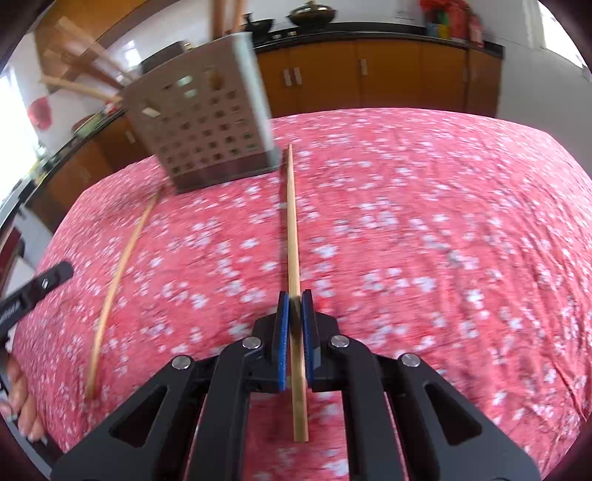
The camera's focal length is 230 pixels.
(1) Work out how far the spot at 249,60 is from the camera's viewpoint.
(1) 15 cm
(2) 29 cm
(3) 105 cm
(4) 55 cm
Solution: 1
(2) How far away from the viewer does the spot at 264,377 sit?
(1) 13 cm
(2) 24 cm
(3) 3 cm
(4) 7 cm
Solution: 4
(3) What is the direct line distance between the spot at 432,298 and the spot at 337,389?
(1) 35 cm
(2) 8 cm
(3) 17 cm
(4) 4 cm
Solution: 2
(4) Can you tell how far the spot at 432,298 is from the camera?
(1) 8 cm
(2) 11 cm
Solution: 2
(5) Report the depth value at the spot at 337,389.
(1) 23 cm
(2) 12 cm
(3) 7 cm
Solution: 3
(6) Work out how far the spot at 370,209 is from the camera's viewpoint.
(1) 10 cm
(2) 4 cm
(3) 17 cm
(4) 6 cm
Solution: 3
